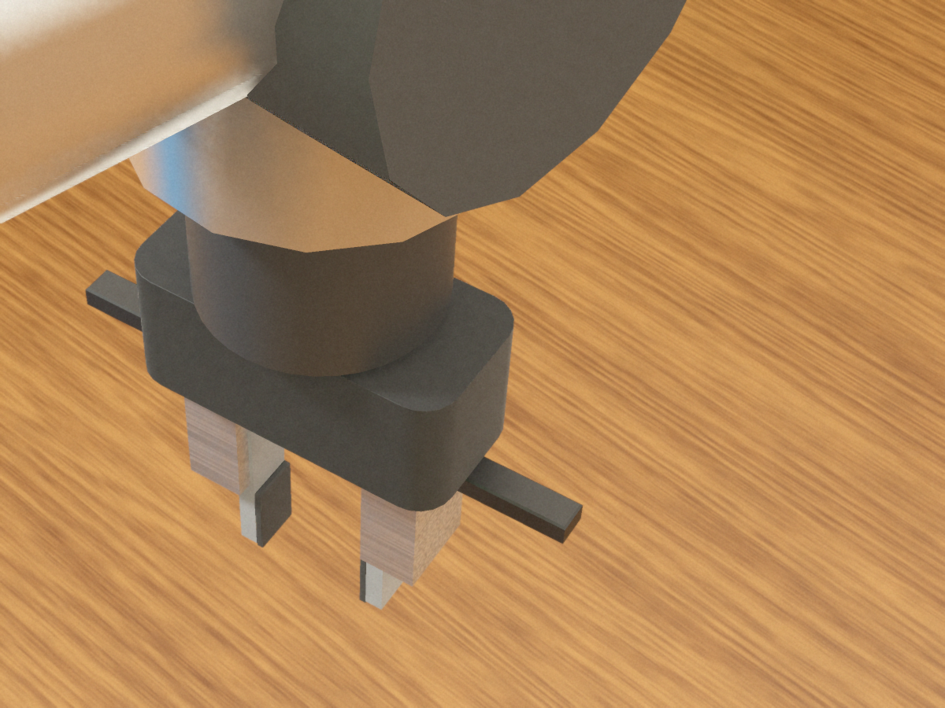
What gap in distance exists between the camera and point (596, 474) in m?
1.713

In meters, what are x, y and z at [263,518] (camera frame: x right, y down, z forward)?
(-0.052, 0.041, 0.464)

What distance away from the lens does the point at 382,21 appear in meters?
0.256

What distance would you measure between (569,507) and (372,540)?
0.176ft

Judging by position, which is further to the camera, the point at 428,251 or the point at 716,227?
the point at 716,227

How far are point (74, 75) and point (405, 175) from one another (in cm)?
6.4

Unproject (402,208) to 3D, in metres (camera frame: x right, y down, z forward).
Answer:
(-0.013, -0.026, 0.333)

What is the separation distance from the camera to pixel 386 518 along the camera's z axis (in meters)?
0.424

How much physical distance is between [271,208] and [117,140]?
0.252 ft

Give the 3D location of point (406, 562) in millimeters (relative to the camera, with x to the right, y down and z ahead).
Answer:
(-15, 49, 432)

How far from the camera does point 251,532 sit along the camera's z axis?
47.1cm

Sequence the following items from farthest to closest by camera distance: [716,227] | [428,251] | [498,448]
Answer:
[716,227], [498,448], [428,251]

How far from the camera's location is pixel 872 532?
5.529 ft

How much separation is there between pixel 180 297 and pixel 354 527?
1.272 meters

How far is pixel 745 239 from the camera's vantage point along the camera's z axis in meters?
1.939

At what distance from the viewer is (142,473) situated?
1685mm

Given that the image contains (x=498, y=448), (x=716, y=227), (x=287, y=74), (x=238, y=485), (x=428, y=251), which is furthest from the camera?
(x=716, y=227)

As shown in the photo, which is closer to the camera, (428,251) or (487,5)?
(487,5)

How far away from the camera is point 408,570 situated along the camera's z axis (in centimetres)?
43.4

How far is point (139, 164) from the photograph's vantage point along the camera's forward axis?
34.2 centimetres

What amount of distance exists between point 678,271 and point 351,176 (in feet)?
5.231

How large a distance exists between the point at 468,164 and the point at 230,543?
4.493ft
